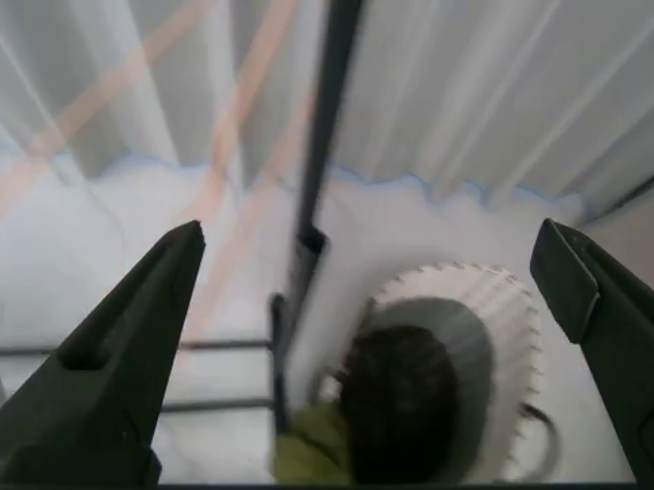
How much further away from here is the point at column 323, row 298 than the point at column 292, row 85? Measure in cm. Leave out the unit.
20.0

In three-dimensional space, how far apart are the point at column 499, row 428 and the point at column 493, row 385? Measure in cm. Leave out the unit.
10.2

I'm checking: the point at column 79, row 170 further than 60 centimeters from the camera? True or false?
True

How far is the point at column 517, row 93 located from the point at column 25, row 241? Measure in cm. Leave out the unit.
128.2

